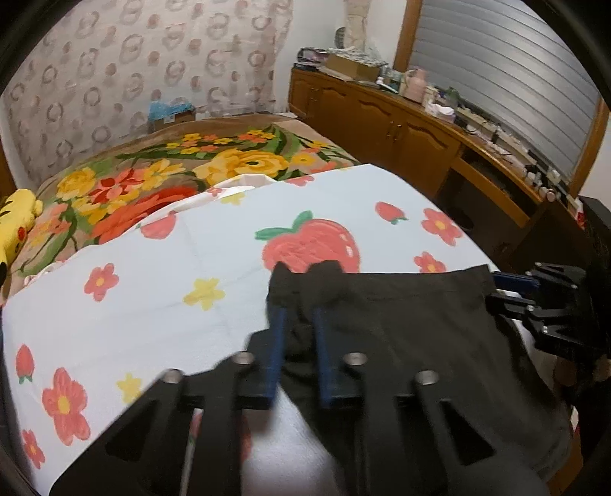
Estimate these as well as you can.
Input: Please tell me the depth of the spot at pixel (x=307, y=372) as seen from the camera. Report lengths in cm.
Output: 11.4 centimeters
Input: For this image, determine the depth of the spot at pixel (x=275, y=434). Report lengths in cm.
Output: 9.6 centimeters
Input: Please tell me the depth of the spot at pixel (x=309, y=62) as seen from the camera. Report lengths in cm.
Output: 134.7 centimeters
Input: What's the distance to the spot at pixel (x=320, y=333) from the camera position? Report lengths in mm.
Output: 104 millimeters
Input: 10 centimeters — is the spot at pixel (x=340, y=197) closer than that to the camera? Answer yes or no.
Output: no
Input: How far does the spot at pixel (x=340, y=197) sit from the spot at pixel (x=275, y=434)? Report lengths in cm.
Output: 20.9 centimeters
